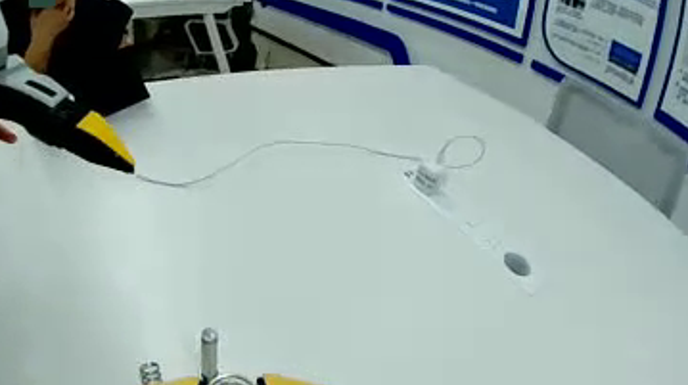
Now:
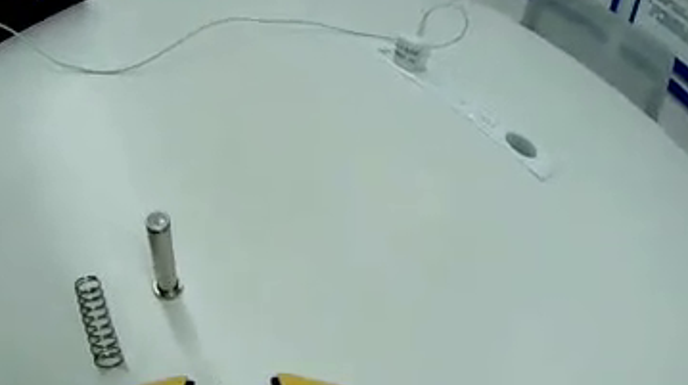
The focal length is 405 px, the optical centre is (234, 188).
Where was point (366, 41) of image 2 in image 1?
[394, 162]
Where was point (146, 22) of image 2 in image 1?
[202, 133]
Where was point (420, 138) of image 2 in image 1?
[425, 264]
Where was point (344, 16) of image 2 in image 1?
[377, 134]
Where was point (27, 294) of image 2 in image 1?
[102, 370]
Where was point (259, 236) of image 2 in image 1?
[282, 344]
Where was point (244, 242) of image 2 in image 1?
[270, 348]
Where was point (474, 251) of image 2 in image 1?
[452, 364]
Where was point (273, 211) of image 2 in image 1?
[294, 325]
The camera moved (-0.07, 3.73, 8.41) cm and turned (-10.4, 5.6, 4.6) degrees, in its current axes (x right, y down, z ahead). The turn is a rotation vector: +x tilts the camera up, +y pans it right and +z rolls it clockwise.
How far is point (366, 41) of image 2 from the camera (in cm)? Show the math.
Same point in image 1: (394, 162)
Lens distortion: too large to triangulate
Depth ≈ 49.8 cm
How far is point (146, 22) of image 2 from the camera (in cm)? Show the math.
Same point in image 1: (202, 133)
Lens distortion: too large to triangulate
Depth ≈ 51.2 cm
